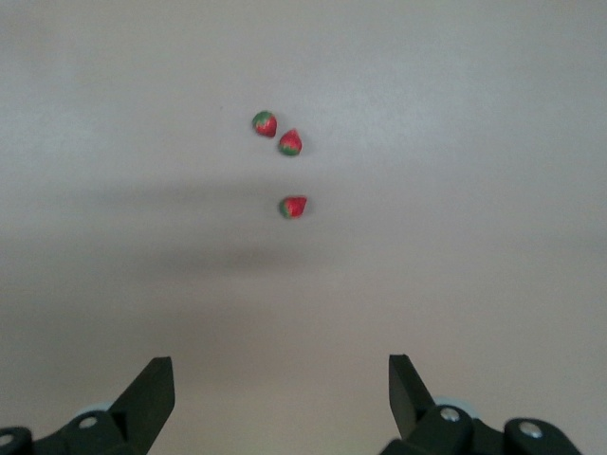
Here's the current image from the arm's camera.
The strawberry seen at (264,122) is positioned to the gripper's left.
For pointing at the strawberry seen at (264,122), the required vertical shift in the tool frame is up.
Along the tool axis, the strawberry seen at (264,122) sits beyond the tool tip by 33.6 cm.
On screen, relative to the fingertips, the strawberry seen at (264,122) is higher.
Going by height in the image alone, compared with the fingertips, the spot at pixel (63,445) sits lower.
